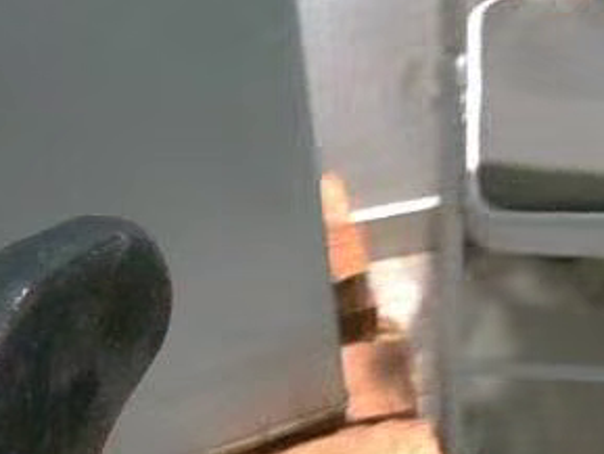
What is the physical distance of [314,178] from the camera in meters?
0.624

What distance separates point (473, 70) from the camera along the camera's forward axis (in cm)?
86.6

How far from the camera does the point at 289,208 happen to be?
2.078 ft

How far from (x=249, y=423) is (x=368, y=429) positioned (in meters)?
0.118

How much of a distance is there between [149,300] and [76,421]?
0.067 feet

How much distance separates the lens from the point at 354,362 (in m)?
0.869

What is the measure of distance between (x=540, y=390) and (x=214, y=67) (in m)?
0.676

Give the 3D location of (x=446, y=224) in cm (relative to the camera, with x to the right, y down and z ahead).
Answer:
(13.2, -0.1, 77.4)

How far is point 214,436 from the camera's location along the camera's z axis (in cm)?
76.2

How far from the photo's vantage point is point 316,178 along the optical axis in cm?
62.6

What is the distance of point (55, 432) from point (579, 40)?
89.3 centimetres

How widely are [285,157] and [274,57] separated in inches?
3.07

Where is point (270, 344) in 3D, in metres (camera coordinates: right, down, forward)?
(-0.026, 0.098, 0.719)

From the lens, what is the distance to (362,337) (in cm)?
99.5

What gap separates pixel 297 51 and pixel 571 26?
1.540ft

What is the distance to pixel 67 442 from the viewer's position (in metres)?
0.080

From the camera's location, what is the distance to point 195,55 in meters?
0.538

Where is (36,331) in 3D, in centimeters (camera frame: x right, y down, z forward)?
(-2.2, 0.9, 7.4)
